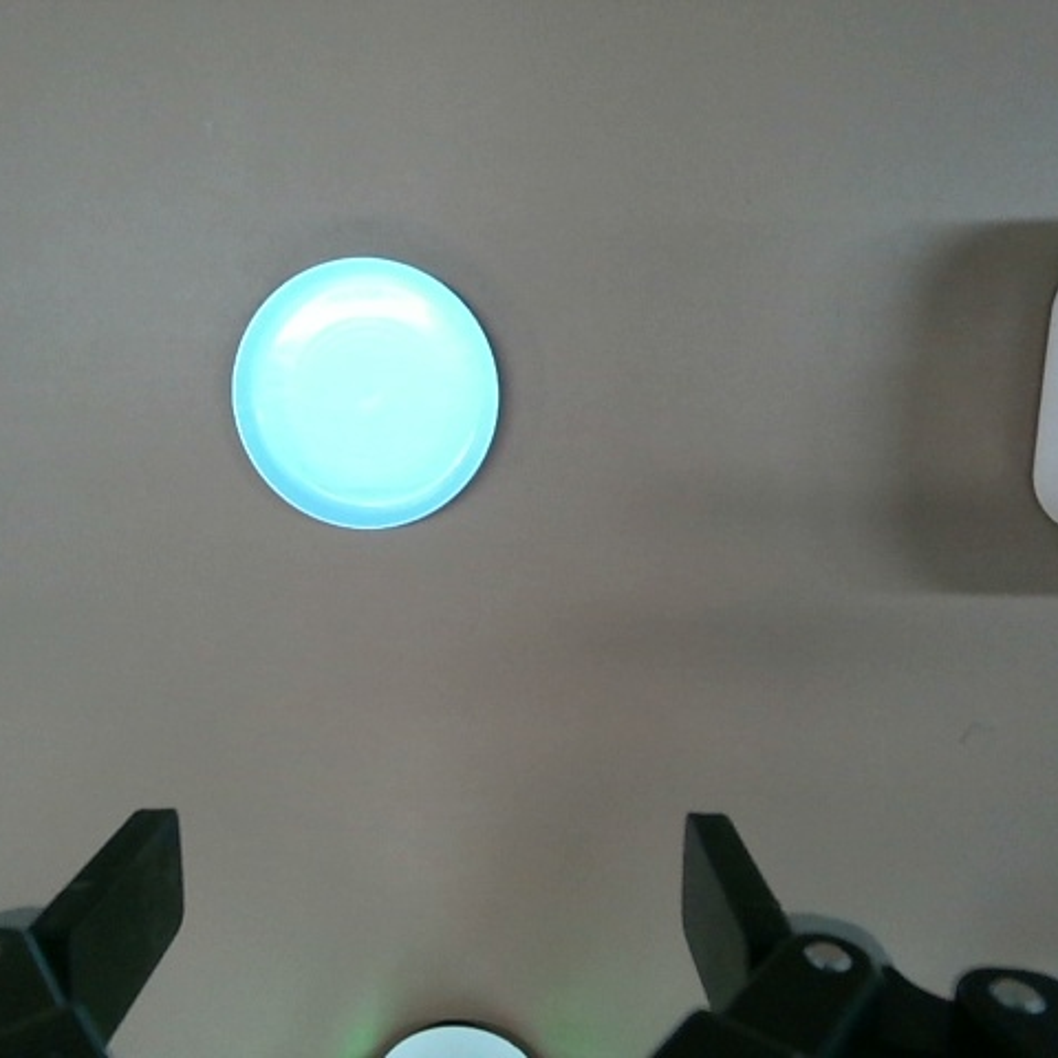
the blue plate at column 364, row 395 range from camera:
60.5 cm
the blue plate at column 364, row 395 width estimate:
18.8 cm
